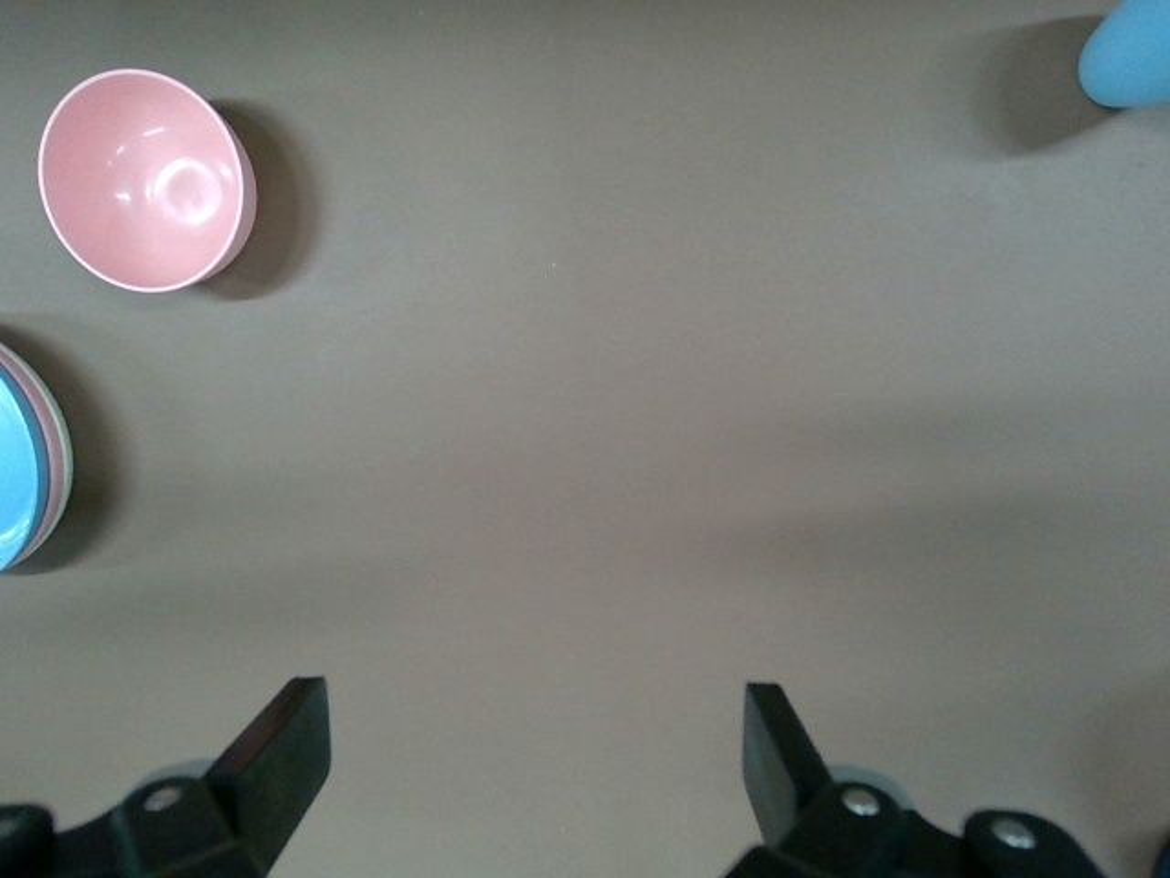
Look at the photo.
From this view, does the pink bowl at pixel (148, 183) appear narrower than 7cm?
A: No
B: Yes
A
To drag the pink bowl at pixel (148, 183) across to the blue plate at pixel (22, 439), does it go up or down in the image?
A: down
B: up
A
